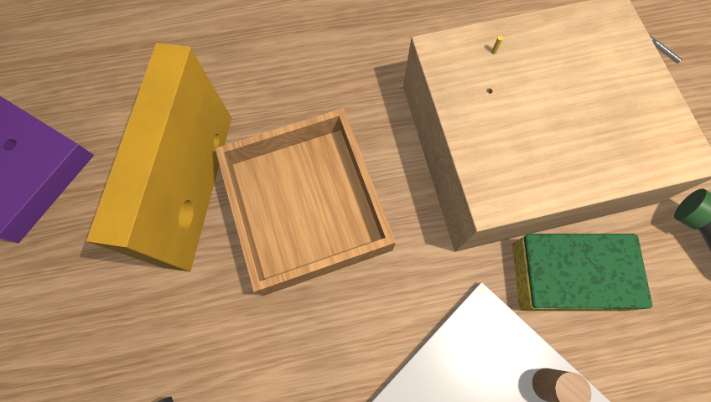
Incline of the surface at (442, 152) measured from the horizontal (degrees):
90
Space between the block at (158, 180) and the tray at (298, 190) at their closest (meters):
0.006
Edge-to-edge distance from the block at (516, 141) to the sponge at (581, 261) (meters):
0.004
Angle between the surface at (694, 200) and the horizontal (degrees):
90
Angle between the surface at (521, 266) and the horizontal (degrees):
89
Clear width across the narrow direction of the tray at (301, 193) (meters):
0.101
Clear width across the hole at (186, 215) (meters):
0.024
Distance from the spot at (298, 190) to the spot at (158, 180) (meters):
0.118
